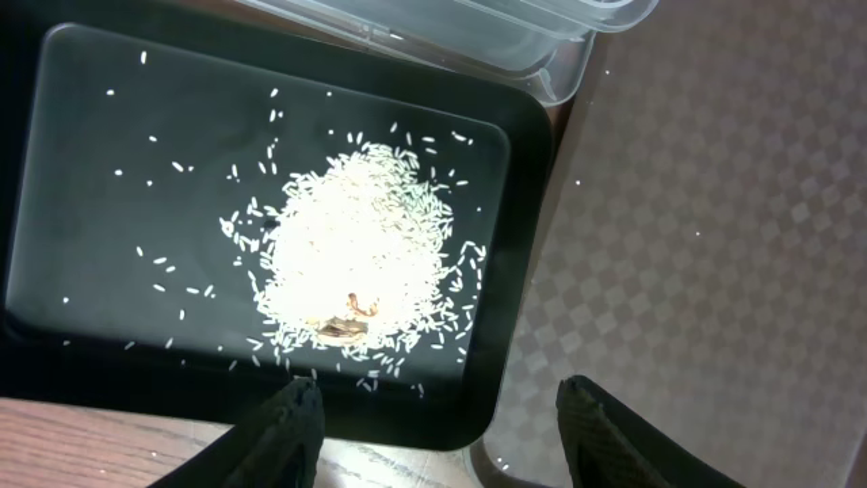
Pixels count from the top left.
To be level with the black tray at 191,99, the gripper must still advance 17 cm.
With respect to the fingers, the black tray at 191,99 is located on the left.
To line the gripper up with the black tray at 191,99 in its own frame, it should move 13 cm to the left and 4 cm up.
